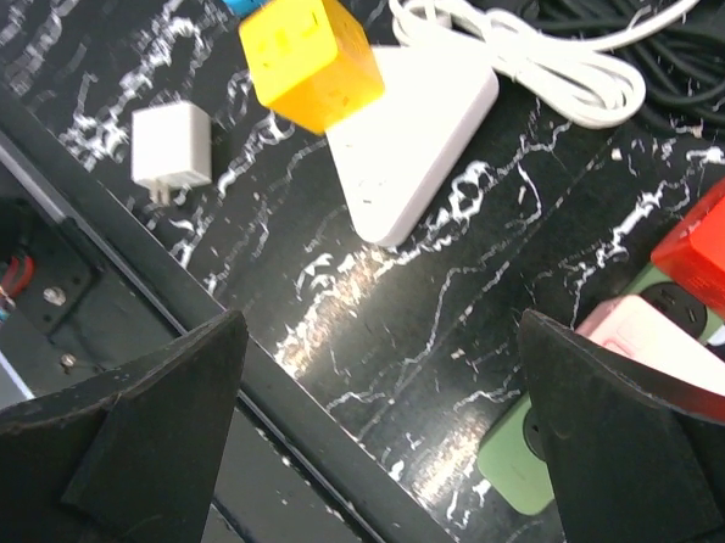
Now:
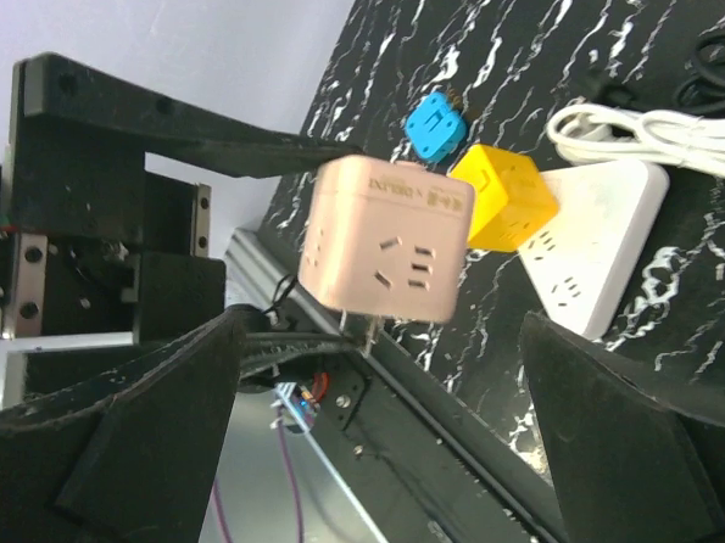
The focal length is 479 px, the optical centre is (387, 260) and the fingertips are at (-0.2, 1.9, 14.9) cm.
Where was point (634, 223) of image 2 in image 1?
[461, 123]
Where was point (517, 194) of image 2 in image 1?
[347, 51]
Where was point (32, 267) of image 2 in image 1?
out of view
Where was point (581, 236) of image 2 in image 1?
[402, 128]
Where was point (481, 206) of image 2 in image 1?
[301, 56]
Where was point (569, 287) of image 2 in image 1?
[378, 183]
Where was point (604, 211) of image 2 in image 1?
[432, 106]
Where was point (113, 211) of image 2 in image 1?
out of view
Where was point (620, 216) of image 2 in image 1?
[447, 116]
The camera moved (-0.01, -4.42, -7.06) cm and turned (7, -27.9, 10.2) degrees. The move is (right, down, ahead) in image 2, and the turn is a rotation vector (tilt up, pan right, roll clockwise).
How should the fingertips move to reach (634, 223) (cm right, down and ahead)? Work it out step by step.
Match in image 1: (461, 123)
Lens distortion: small
Without the rotation = (461, 123) rotated by (-7, 27.9, -10.2) degrees = (707, 127)
Shift in y = 127 - 223 = -96 px
Pixels from centre = 127 - 260 = -133 px
Depth = (focal length * move down - pixels from centre * move ahead) / shift = (479 * (-4.42) - (-133) * (-7.06)) / (-96) = (-2117.18 - 938.98) / (-96) = -3056.16 / (-96) = 31.8 cm
Right of the camera ~ 16.5 cm
Down from the camera ~ -2.5 cm
From the fingertips = (right, down, depth) - fingertips = (16.5, -2.5, 31.8) - (-0.2, 1.9, 14.9) = (16.7, -4.4, 16.9) cm
If I closed now, would that point be between the fingertips? no
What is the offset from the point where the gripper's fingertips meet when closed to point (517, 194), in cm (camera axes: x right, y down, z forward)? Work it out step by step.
Match in image 1: (347, 51)
Lens distortion: small
Without the rotation = (347, 51) rotated by (-7, 27.9, -10.2) degrees = (553, 97)
Shift in y = 97 - 194 = -97 px
Pixels from centre = 97 - 260 = -163 px
Depth = (focal length * move down - pixels from centre * move ahead) / shift = (479 * (-4.42) - (-163) * (-7.06)) / (-97) = (-2117.18 - 1150.78) / (-97) = -3267.96 / (-97) = 33.7 cm
Right of the camera = (x - centre x) * depth / focal length = (517 - 387) * 33.7 / 479 = 9.1 cm
Down from the camera = (y - centre y) * depth / focal length = (194 - 260) * 33.7 / 479 = -4.6 cm
From the fingertips = (right, down, depth) - fingertips = (9.1, -4.6, 33.7) - (-0.2, 1.9, 14.9) = (9.3, -6.5, 18.8) cm
If I closed now, would that point be between the fingertips? no
